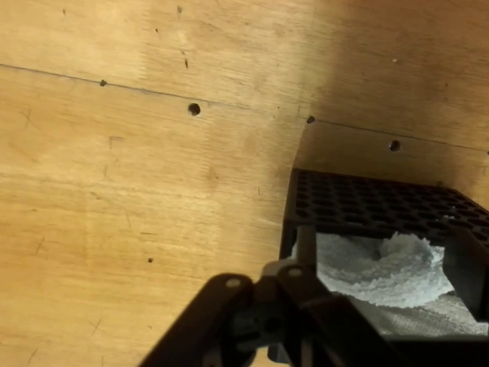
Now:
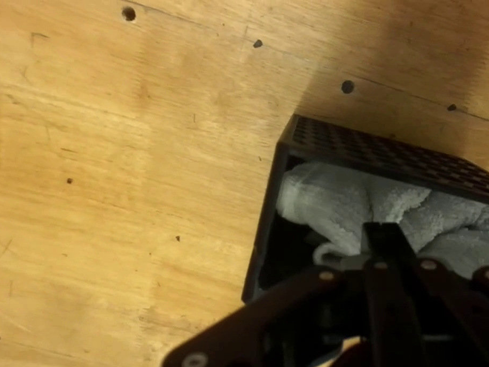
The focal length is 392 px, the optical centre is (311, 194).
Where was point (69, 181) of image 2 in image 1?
[150, 260]
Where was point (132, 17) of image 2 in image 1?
[197, 112]
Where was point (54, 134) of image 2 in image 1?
[134, 221]
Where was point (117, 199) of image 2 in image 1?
[194, 271]
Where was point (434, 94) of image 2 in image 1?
[473, 142]
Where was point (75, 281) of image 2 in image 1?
hidden
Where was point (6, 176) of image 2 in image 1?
[93, 263]
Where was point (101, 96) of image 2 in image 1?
[174, 182]
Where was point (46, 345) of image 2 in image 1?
out of view
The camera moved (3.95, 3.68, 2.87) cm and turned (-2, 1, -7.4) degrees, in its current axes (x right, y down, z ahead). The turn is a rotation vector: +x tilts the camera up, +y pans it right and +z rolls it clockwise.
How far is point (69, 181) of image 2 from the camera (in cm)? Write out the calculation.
Same point in image 1: (150, 260)
Lens distortion: small
With the camera's turn undone = (150, 260) rotated by (2, -1, 7.4) degrees = (136, 225)
Disparity in x = 136 - 69 = 67 px
Pixels from centre = 136 - 311 = -175 px
Depth = (focal length * move right - pixels from centre * move ahead) / disparity = (392 * 3.95 - (-175) * 2.87) / 67 = (1548.4 - (-502.25)) / 67 = 2050.65 / 67 = 30.6 cm
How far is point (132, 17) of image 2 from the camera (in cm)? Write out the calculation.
Same point in image 1: (197, 112)
Lens distortion: small
With the camera's turn undone = (197, 112) rotated by (2, -1, 7.4) degrees = (201, 82)
Disparity in x = 201 - 132 = 69 px
Pixels from centre = 201 - 311 = -110 px
Depth = (focal length * move right - pixels from centre * move ahead) / disparity = (392 * 3.95 - (-110) * 2.87) / 69 = (1548.4 - (-315.7)) / 69 = 1864.1 / 69 = 27.0 cm
